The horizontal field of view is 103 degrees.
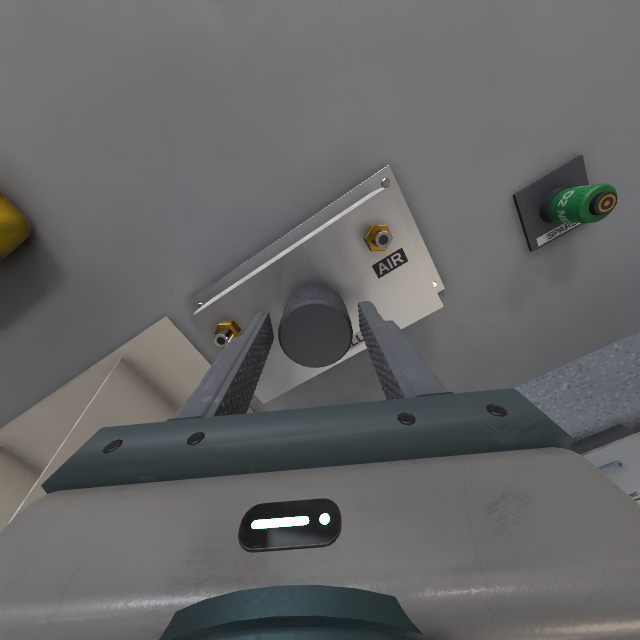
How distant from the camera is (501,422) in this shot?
64 mm

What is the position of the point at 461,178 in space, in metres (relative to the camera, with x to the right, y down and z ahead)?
(0.137, -0.137, 0.245)

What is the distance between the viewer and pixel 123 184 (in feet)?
0.798

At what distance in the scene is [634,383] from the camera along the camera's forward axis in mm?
1369

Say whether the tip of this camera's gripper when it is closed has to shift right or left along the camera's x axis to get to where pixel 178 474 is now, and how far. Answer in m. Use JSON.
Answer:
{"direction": "left", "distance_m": 0.030}

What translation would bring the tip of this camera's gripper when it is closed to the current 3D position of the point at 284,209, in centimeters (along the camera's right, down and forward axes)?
(-3.1, -11.1, 4.5)

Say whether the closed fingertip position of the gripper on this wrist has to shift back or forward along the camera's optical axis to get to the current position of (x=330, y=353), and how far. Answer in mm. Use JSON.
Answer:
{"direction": "back", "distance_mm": 22}

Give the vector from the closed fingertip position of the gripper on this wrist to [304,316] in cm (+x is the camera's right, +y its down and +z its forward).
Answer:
(-0.7, -0.3, -3.3)

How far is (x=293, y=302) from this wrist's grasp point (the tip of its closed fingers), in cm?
3.1

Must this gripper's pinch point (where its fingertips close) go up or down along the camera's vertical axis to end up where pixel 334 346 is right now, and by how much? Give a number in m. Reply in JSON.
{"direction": "down", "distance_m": 0.019}

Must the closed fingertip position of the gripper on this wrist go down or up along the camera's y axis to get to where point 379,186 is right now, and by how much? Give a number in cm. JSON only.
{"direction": "up", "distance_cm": 12.8}

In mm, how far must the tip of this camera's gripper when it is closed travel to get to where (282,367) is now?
69

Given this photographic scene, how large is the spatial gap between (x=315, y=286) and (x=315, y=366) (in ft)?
0.212

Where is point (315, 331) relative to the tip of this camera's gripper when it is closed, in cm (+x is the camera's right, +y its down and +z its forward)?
(0.1, 0.8, -2.9)

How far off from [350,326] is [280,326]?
49mm

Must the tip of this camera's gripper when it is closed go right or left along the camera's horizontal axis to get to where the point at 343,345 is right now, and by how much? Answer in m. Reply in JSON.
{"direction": "right", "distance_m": 0.021}

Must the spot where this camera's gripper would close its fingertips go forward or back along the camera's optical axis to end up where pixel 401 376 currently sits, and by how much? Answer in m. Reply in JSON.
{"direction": "back", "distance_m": 0.103}

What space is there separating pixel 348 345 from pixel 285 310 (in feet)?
0.173

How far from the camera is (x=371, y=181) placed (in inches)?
9.47

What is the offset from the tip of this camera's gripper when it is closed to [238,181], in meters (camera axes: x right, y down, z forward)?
(-0.074, -0.133, 0.035)
